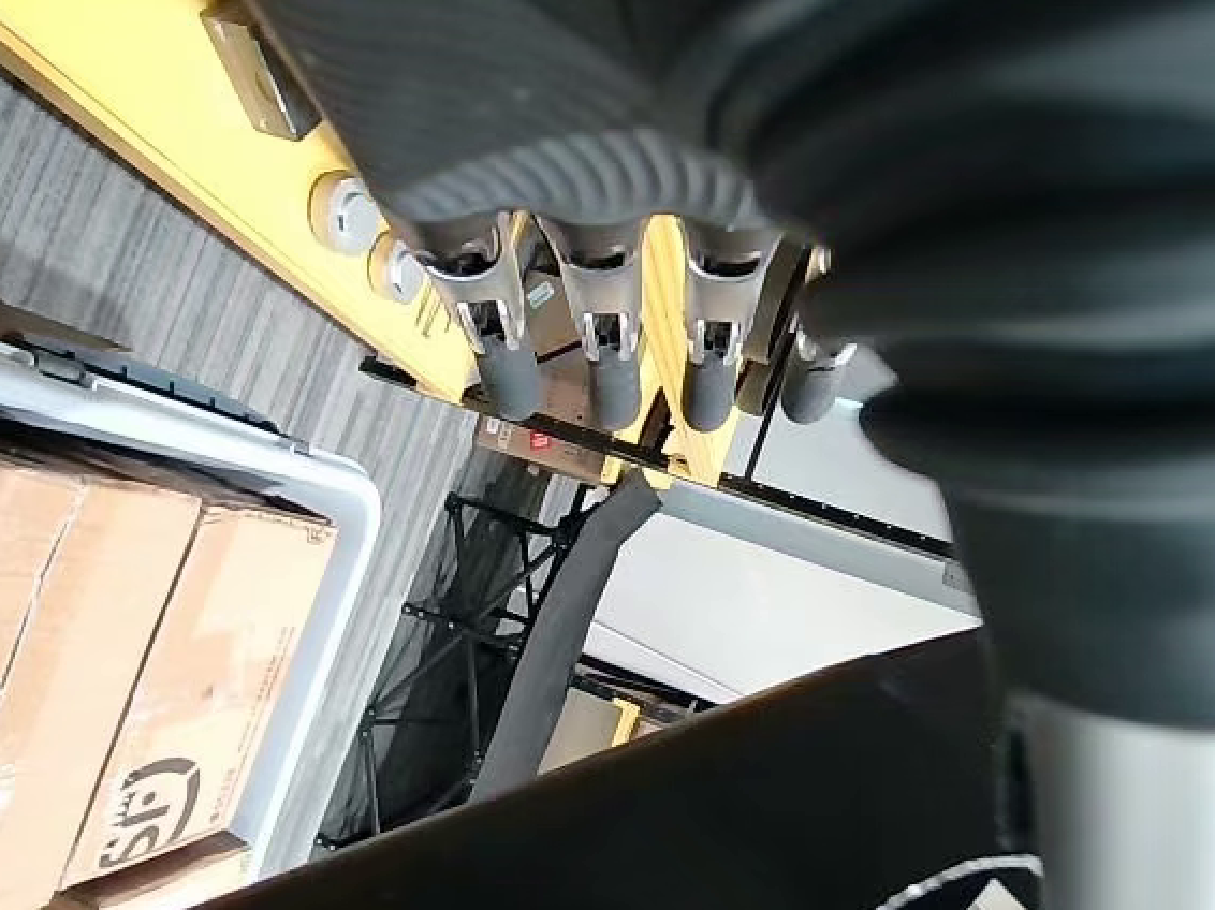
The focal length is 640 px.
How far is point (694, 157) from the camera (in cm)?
7.0
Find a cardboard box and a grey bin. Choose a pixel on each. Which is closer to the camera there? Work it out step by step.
Cardboard box: pixel (149, 702), depth ≈ 38.3 cm
Grey bin: pixel (331, 537), depth ≈ 48.7 cm
Comparison: 38.3 < 48.7
Closer: cardboard box
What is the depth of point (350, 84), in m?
0.070
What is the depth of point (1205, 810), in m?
0.056
